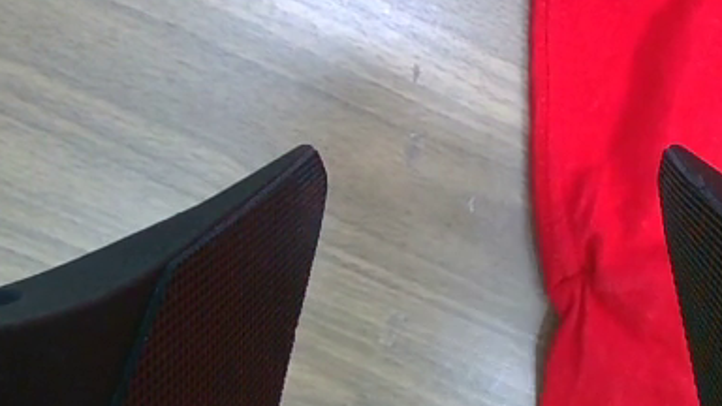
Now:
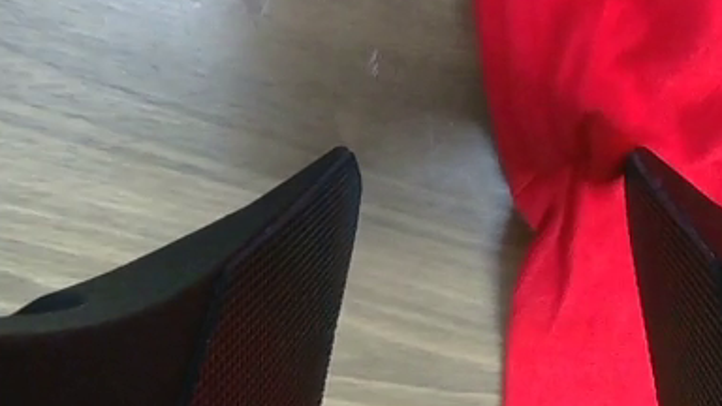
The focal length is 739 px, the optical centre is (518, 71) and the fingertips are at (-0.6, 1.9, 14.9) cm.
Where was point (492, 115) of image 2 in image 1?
[539, 236]
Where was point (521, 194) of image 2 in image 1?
[553, 290]
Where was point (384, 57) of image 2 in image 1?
[478, 200]
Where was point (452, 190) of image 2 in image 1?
[511, 295]
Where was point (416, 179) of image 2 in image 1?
[487, 284]
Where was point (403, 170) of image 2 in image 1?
[479, 277]
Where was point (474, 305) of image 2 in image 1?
[520, 389]
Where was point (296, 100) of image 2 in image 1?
[423, 224]
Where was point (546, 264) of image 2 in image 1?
[567, 343]
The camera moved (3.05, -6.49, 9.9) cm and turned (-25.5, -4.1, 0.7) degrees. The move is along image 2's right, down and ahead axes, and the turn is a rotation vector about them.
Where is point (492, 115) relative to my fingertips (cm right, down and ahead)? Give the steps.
In image 1: (539, 236)
Lens distortion: small
Corrected for the turn = (539, 236) rotated by (25.5, 4.1, -0.7) degrees = (593, -99)
Shift in y = -99 - 115 = -214 px
Pixels from centre = -99 - 71 = -170 px
Depth = (focal length * move down - pixels from centre * move ahead) / shift = (739 * (-6.49) - (-170) * 9.9) / (-214) = (-4796.11 - (-1683)) / (-214) = -3113.11 / (-214) = 14.5 cm
Right of the camera = (x - centre x) * depth / focal length = (492 - 518) * 14.5 / 739 = -0.5 cm
Down from the camera = (y - centre y) * depth / focal length = (115 - 71) * 14.5 / 739 = 0.9 cm
Offset = (right, down, depth) - fingertips = (-0.5, 0.9, 14.5) - (-0.6, 1.9, 14.9) = (0.1, -1.0, -0.4) cm
Is that point where the fingertips would close? maybe
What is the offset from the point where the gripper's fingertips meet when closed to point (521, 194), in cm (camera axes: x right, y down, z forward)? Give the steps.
In image 1: (553, 290)
Lens distortion: small
Corrected for the turn = (553, 290) rotated by (25.5, 4.1, -0.7) degrees = (606, -47)
Shift in y = -47 - 194 = -241 px
Pixels from centre = -47 - 71 = -118 px
Depth = (focal length * move down - pixels from centre * move ahead) / shift = (739 * (-6.49) - (-118) * 9.9) / (-241) = (-4796.11 - (-1168.2)) / (-241) = -3627.91 / (-241) = 15.1 cm
Right of the camera = (x - centre x) * depth / focal length = (521 - 518) * 15.1 / 739 = 0.1 cm
Down from the camera = (y - centre y) * depth / focal length = (194 - 71) * 15.1 / 739 = 2.5 cm
Offset = (right, down, depth) - fingertips = (0.1, 2.5, 15.1) - (-0.6, 1.9, 14.9) = (0.7, 0.6, 0.2) cm
Is that point where the fingertips would close? yes
